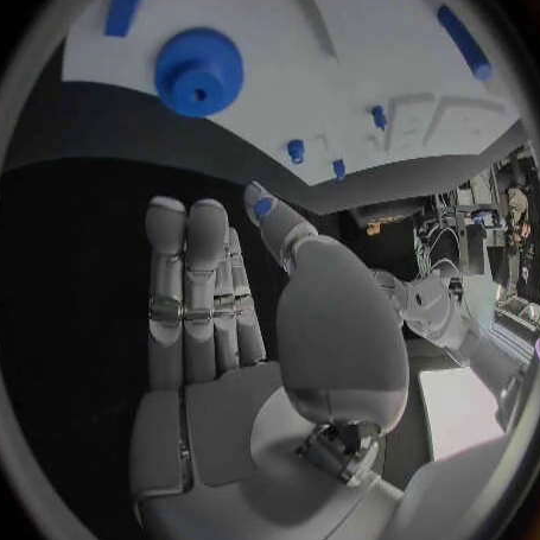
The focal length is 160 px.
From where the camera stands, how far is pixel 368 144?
181 mm

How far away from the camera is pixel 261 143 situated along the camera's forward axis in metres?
0.173

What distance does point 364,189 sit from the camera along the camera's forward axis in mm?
399

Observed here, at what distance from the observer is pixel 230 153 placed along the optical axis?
19.2 centimetres

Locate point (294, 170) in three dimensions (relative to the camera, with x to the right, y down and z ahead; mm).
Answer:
(43, -138, 255)

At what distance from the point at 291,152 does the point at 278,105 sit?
6.6 centimetres

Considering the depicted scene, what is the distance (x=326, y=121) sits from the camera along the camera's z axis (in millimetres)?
144

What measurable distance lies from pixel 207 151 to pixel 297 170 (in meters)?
0.153

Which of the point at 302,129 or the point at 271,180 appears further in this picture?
the point at 271,180

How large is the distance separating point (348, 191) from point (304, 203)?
5.53 inches

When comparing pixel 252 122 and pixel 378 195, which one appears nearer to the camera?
pixel 252 122

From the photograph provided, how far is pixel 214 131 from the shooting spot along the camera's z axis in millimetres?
144

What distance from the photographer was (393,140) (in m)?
0.159

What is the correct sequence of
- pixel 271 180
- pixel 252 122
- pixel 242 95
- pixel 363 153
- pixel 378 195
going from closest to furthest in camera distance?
pixel 242 95 → pixel 252 122 → pixel 363 153 → pixel 271 180 → pixel 378 195

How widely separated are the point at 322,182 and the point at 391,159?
6.12 inches

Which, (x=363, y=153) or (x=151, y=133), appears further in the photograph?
(x=363, y=153)

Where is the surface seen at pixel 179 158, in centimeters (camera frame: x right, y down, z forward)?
(-11.6, -11.6, 16.9)

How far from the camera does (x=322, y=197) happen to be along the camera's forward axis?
45.4 centimetres

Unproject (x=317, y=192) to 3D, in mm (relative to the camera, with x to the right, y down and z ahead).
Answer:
(129, -168, 408)

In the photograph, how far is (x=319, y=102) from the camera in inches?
4.61

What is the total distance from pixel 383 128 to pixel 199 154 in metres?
0.219

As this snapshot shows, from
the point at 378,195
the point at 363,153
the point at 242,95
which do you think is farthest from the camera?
the point at 378,195
